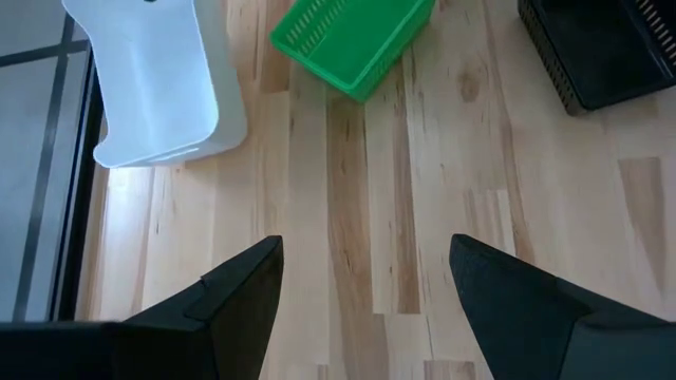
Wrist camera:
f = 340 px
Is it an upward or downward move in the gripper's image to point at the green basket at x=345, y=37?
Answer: Up
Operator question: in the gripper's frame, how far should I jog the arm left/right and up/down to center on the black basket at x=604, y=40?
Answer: Right: 24.4 centimetres and up: 8.2 centimetres
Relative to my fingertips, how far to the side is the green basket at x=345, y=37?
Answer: Left: 0.5 centimetres
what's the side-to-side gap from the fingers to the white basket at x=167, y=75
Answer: Left: 22.5 centimetres
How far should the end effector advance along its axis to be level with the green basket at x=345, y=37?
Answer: 33.7 centimetres
